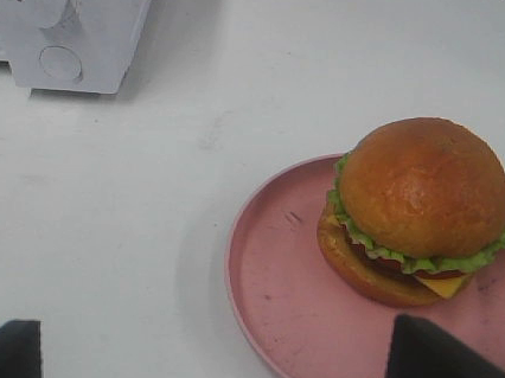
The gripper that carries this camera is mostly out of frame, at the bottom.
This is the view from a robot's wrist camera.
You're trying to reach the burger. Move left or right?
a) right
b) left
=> a
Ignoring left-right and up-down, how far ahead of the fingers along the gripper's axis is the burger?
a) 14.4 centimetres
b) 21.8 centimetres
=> b
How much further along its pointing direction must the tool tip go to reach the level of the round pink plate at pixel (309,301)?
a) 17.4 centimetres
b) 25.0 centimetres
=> b
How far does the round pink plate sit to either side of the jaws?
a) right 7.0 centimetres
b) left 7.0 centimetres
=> a
